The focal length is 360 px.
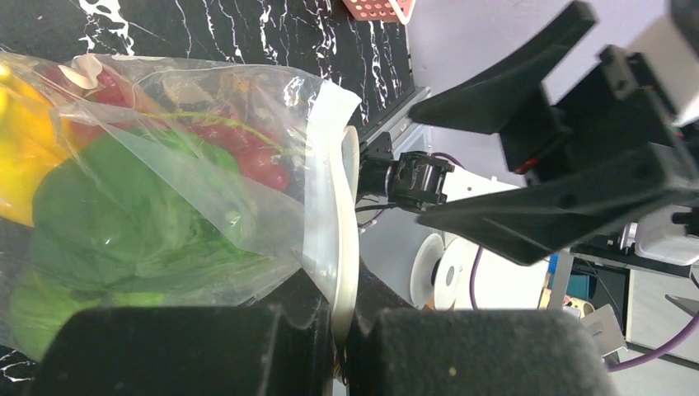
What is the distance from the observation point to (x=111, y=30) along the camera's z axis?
275 mm

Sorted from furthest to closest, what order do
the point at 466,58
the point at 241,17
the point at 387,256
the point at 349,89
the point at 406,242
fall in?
1. the point at 406,242
2. the point at 387,256
3. the point at 466,58
4. the point at 349,89
5. the point at 241,17

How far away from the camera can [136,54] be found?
0.961ft

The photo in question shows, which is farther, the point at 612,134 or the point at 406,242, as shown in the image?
the point at 406,242

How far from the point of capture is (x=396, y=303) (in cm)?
8.3

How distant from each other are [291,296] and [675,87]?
0.214 metres

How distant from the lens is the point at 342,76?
1.721ft

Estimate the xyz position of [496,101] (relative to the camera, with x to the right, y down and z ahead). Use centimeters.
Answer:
(10.9, -7.1, 25.3)

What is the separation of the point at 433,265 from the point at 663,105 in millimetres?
825

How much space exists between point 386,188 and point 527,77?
0.334m

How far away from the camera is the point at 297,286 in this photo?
0.300 ft

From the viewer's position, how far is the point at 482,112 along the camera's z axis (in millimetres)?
261

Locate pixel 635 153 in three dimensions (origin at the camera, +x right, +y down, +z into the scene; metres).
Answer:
(0.134, -0.022, 0.161)

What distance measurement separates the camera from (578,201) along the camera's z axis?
0.175 meters

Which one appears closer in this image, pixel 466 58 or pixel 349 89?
pixel 349 89

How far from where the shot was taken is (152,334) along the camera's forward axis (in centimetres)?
3.2

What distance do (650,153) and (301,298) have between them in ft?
0.550
